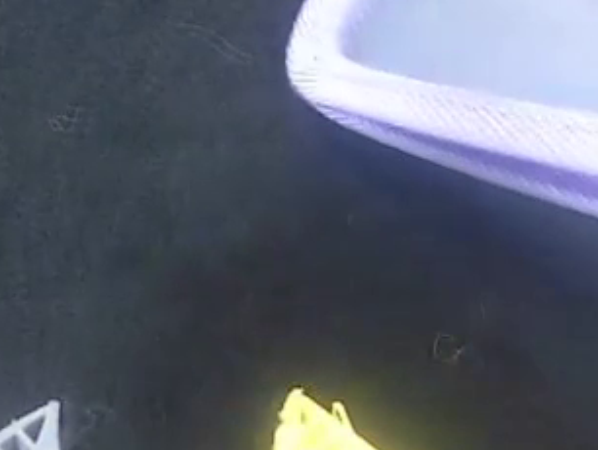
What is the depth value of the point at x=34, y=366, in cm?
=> 18.2 centimeters
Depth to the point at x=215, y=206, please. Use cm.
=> 20.0 centimeters
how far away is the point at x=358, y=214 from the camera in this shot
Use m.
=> 0.207 meters
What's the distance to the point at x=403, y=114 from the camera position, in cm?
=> 19.4 centimeters
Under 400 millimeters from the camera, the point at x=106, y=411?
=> Yes
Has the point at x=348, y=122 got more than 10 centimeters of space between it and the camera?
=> Yes
